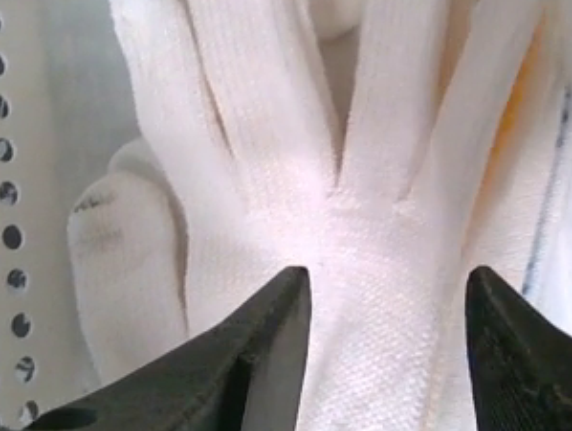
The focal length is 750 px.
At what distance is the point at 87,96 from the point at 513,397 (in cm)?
22.0

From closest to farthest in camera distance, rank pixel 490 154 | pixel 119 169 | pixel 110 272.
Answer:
pixel 490 154
pixel 110 272
pixel 119 169

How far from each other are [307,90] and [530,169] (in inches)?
2.44

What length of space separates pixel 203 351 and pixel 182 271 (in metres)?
0.138

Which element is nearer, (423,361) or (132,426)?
(132,426)

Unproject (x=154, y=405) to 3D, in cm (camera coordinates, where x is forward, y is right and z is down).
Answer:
(8.3, -1.4, 2.0)

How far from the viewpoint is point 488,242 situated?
175 millimetres

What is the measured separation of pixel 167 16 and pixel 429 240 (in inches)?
3.62

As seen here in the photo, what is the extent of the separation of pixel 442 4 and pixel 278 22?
43 millimetres

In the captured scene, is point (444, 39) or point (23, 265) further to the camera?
point (23, 265)

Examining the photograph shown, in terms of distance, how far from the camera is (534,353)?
0.306 feet

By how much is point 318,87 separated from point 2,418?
0.153 meters

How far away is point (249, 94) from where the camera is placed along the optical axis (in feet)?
0.665

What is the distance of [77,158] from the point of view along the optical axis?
28.1 centimetres

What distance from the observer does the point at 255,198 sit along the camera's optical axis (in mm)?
213

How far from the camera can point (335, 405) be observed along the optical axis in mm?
205

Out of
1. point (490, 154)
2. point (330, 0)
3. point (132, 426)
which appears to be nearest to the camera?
point (132, 426)

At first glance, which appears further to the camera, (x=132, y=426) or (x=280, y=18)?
(x=280, y=18)

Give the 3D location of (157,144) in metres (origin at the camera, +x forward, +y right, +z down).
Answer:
(0.223, -0.036, -0.021)

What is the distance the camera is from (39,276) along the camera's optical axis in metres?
0.277

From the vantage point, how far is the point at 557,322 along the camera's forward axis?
0.202 metres

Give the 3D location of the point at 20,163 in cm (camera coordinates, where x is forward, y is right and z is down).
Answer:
(27.4, -9.0, -1.8)

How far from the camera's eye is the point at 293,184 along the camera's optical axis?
20.7cm
